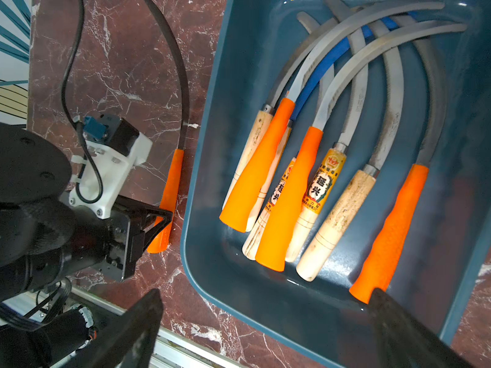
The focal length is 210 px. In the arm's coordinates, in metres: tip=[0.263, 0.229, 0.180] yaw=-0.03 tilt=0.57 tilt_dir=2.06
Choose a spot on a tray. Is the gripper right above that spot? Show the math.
Tray: pixel (204, 179)
Spot straight below the gripper: (303, 234)
Offset right in the picture ~ -0.106 m
Offset up in the picture ~ 0.056 m
Picture right, in the arm's axes = (cos(yaw), sin(yaw)) = (cos(-0.03), sin(-0.03)) = (1.000, -0.030)
Picture up, in the arm's axes = (-sin(yaw), cos(yaw)) = (0.030, 1.000)
Move = offset right * picture right + offset up * picture up = -0.106 * (1.000, -0.030) + 0.056 * (0.030, 1.000) = (-0.104, 0.059) m
Target = tip + move = (0.263, 0.229) + (-0.104, 0.059) = (0.159, 0.288) m
Length of the move = sqrt((-0.104)**2 + 0.059**2) = 0.120 m
Lined up (within 0.02 m)? 0.120 >= 0.02, so no
